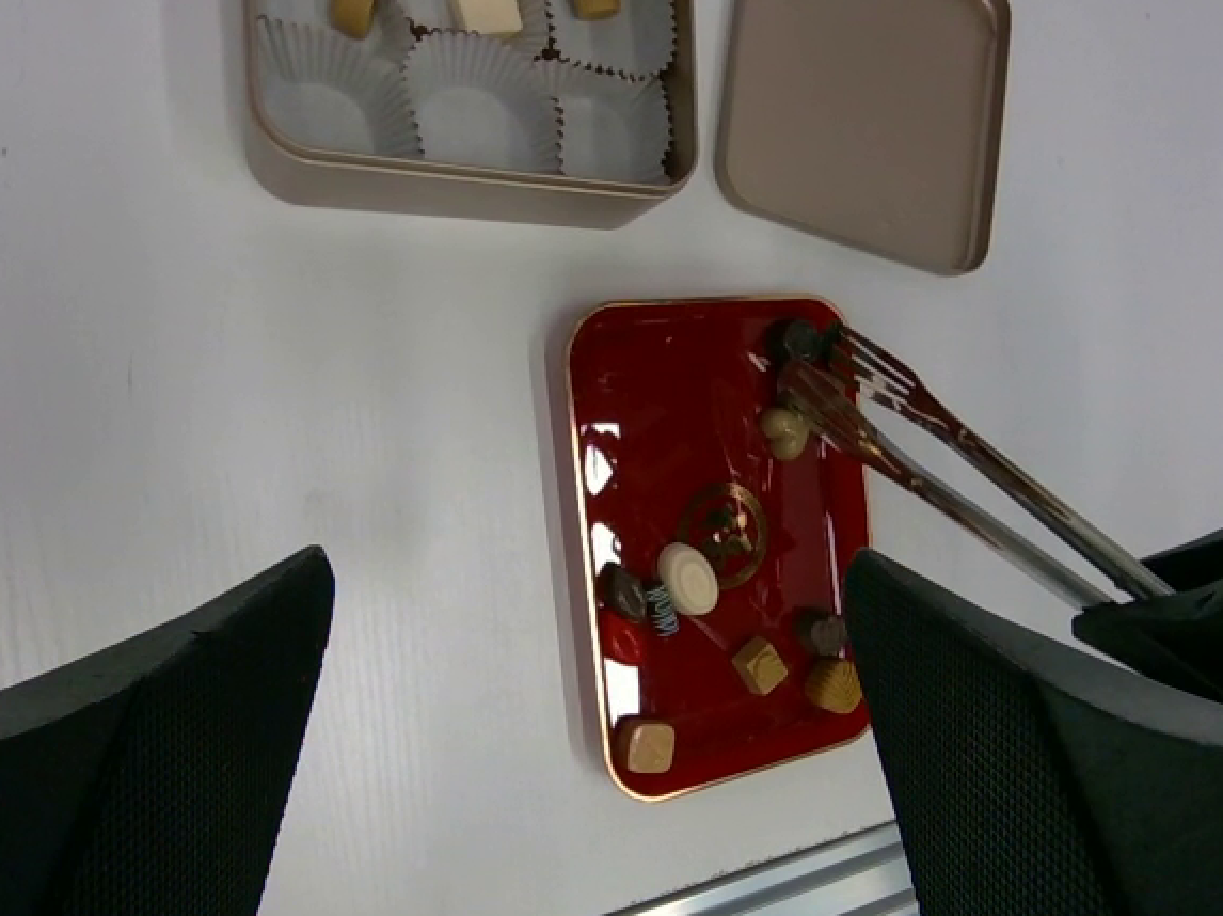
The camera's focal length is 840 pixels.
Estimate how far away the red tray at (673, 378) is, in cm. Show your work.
Physical size ≈ 24.0 cm
Opposite edges: (701, 302), (750, 772)
Size in the image = √((750 − 701)² + (772 − 302)²) = 473 px
Distance = focal length × physical size / size in the image = 840 × 24.0 / 473 = 42.6 cm
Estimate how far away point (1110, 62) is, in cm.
56.3
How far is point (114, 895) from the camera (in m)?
0.08
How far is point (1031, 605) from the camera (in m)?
0.53
